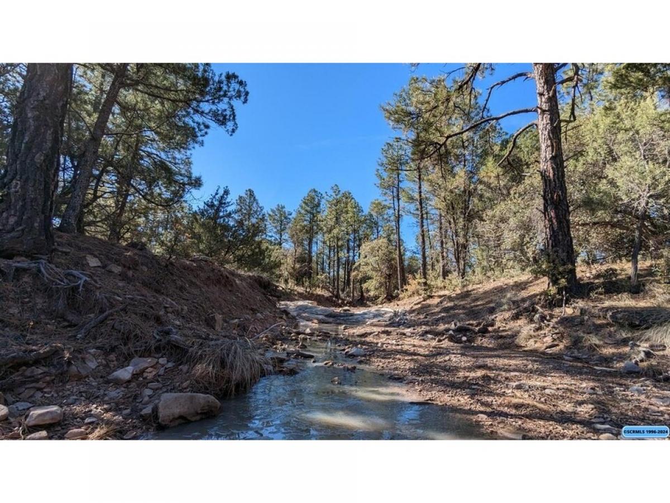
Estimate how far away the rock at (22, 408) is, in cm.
162.0
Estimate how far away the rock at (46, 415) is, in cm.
156.1
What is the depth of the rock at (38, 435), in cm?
147.3
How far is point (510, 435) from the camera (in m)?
1.724
